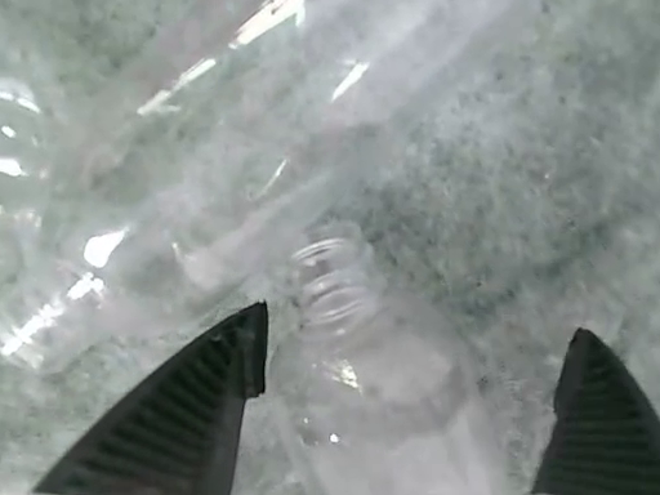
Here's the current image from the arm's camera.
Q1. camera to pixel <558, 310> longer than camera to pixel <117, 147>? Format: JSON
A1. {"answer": true}

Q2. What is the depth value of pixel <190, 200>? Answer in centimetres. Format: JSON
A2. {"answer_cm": 12.7}

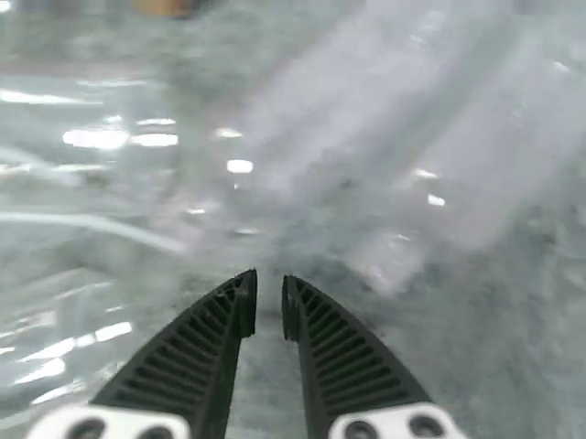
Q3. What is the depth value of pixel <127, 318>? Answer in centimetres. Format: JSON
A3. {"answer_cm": 14.8}

